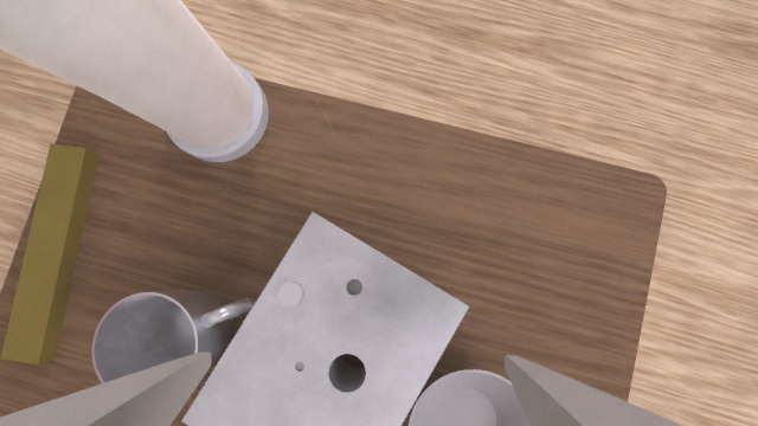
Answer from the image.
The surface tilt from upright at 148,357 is 4 degrees.
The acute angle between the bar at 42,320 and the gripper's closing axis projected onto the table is 83 degrees.
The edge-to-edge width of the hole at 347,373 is 2.5 cm.
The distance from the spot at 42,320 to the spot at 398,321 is 30.1 cm.
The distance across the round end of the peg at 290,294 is 1.7 cm.
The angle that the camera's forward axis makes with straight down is 7 degrees.
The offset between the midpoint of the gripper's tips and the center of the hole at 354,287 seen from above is 2.2 cm.
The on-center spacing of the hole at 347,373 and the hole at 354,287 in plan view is 5.8 cm.
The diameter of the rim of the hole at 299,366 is 0.6 cm.
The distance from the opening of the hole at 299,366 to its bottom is 0.4 cm.
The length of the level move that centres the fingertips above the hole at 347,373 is 4.5 cm.
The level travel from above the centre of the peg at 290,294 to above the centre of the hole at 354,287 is 4.3 cm.
